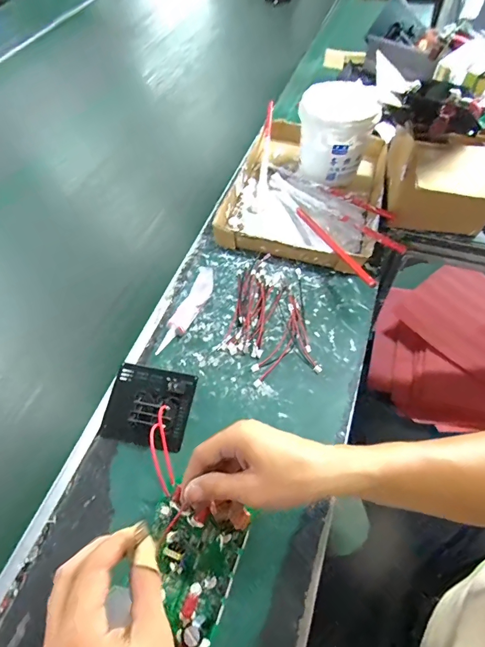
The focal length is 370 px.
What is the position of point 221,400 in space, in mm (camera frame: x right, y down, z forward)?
(-25, 92, 438)

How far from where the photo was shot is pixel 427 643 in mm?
377

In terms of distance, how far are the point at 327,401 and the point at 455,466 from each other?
15.8 cm

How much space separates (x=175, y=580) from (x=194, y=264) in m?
0.392

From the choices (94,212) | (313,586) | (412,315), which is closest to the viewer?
(313,586)

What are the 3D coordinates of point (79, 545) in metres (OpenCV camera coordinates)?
(-0.160, 0.219, 0.362)

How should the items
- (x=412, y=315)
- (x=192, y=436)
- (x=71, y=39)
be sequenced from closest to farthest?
(x=192, y=436) → (x=412, y=315) → (x=71, y=39)

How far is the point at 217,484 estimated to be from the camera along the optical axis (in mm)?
294

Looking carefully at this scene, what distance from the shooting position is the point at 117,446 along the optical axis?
415mm

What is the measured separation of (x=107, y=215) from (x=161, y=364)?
1.436m

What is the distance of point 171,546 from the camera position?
1.145 ft

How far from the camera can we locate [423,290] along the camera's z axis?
101.9cm

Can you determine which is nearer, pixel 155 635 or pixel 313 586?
pixel 155 635

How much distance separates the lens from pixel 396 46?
75.5cm

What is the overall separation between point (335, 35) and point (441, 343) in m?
0.838

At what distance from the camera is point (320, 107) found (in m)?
0.572

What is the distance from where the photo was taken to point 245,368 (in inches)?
17.97

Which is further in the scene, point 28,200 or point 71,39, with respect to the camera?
point 28,200

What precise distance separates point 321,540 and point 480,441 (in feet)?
0.571

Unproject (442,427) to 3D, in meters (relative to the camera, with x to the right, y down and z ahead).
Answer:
(0.447, 0.231, 0.818)

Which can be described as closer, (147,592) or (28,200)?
(147,592)

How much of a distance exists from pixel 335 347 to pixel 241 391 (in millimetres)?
134

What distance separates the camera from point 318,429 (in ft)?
1.379
